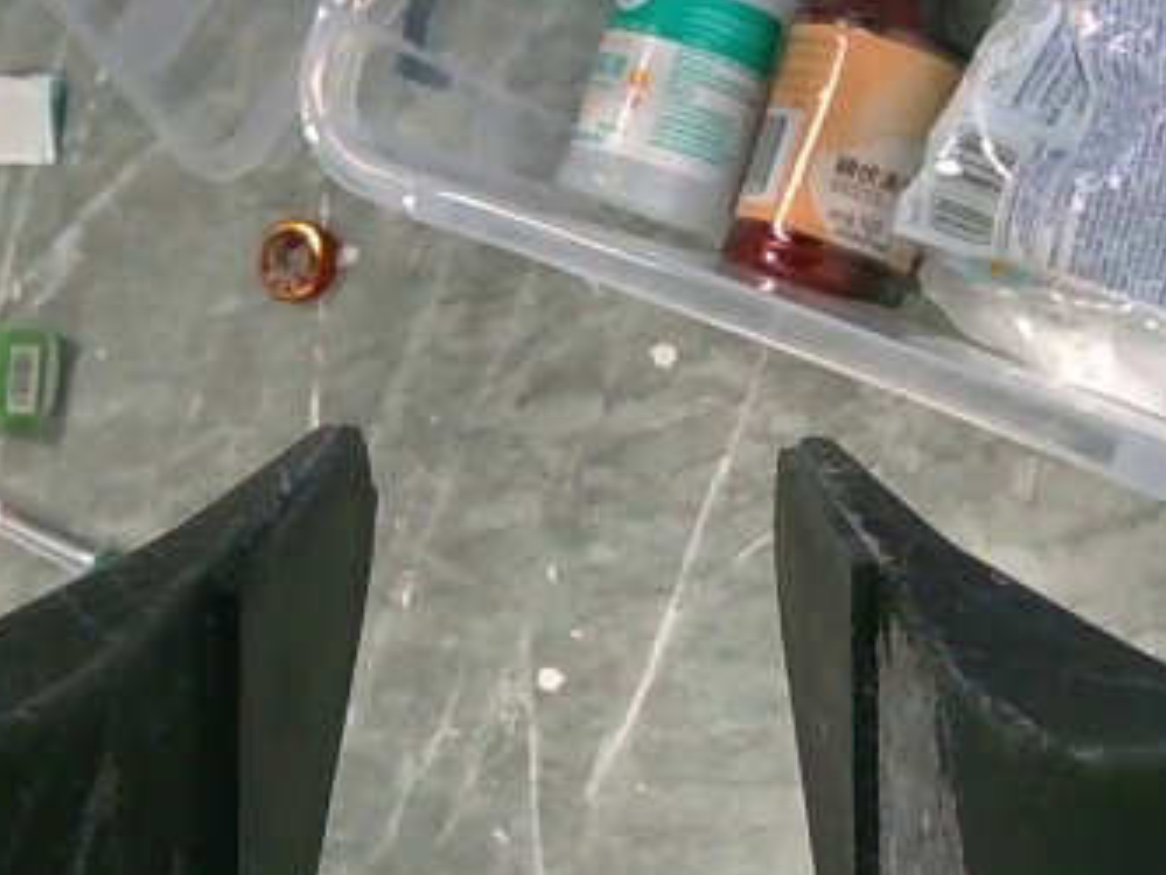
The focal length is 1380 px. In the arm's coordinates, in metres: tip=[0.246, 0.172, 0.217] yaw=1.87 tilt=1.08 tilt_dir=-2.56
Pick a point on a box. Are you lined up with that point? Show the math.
Box: at (495, 218)
Where the gripper would land, going straight down: (1008, 464)
Error right in the image ≈ -0.069 m
Error up in the image ≈ 0.044 m
Image right, in the arm's axes = (cos(yaw), sin(yaw)) = (cos(1.87), sin(1.87)) = (-0.295, 0.956)
Image up, in the arm's axes = (-sin(yaw), cos(yaw)) = (-0.956, -0.295)
Move = error right × image right + error up × image up = -0.069 × (-0.295, 0.956) + 0.044 × (-0.956, -0.295) = (-0.022, -0.079) m
Goal = tip + move = (0.246, 0.172) + (-0.022, -0.079) = (0.224, 0.093) m
Length of the move = √((-0.022)² + (-0.079)²) = 0.082 m
Lined up (within 0.02 m)? 0.082 ≥ 0.02, so no
